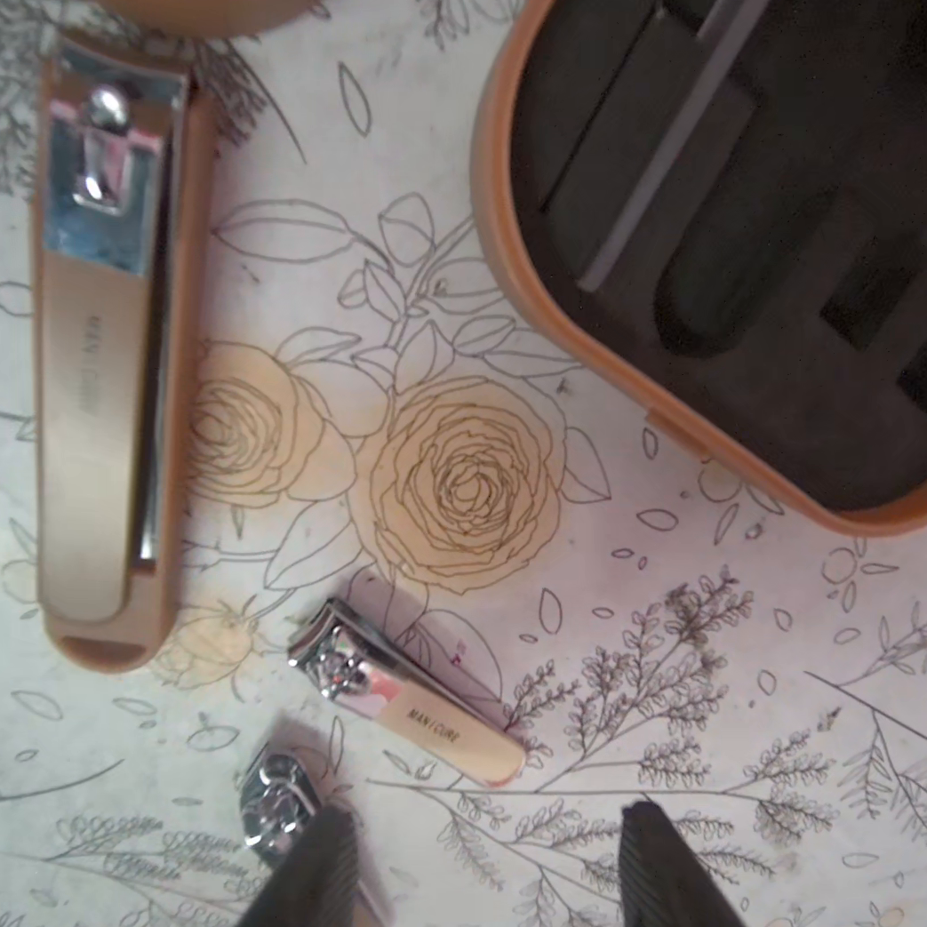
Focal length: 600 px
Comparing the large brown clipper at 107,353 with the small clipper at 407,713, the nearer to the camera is the large brown clipper.
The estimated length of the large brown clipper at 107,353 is 8.8 centimetres.
